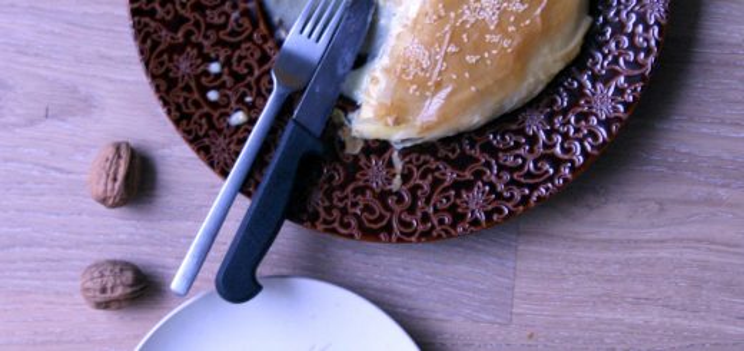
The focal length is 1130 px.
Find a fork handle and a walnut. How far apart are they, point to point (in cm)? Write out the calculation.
Fork handle: at (228, 194), depth ≈ 63.7 cm
Walnut: at (112, 284), depth ≈ 66.1 cm
Offset across the image ≈ 8.9 cm
Depth offset = 66.1 - 63.7 = 2.4 cm
Total distance = sqrt(offset across the image^2 + depth offset^2) = sqrt(8.9^2 + 2.4^2) = 9.2 cm
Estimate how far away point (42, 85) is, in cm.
68.1
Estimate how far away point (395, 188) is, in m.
0.648
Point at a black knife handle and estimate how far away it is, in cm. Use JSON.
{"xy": [265, 215], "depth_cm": 63.2}
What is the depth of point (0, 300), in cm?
67.8
